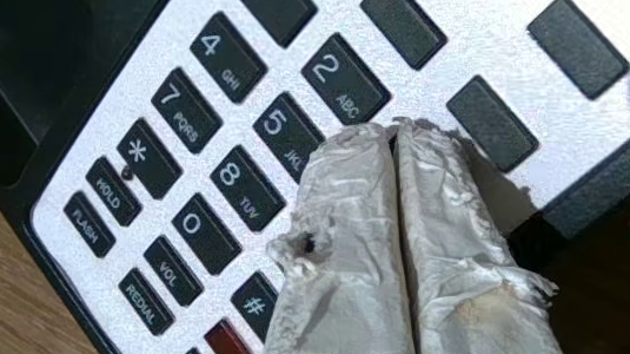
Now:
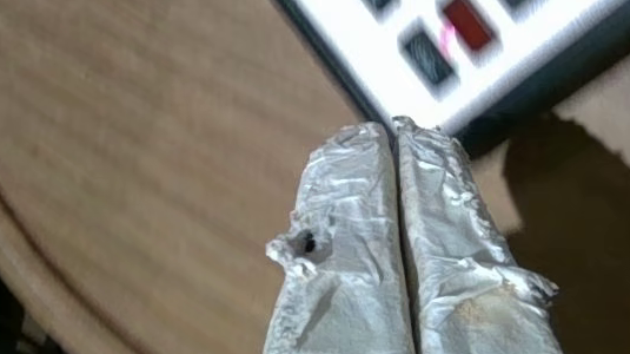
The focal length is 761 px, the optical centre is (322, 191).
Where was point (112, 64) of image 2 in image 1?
out of view
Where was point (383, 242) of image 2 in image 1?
on the gripper
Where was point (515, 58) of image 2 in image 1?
out of view
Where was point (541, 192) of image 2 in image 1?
out of view
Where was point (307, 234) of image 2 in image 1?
on the gripper
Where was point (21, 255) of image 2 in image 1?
out of view
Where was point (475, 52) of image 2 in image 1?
out of view
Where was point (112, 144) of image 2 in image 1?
out of view
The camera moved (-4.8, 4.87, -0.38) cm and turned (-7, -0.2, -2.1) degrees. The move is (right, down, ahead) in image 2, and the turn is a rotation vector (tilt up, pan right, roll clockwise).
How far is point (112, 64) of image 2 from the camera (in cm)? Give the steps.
Match in image 1: out of view, so can't triangulate
Estimated depth ~ 24.7 cm
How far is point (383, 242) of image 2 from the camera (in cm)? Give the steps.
Match in image 1: it moves with the camera, so can't triangulate
Estimated depth ~ 9.8 cm
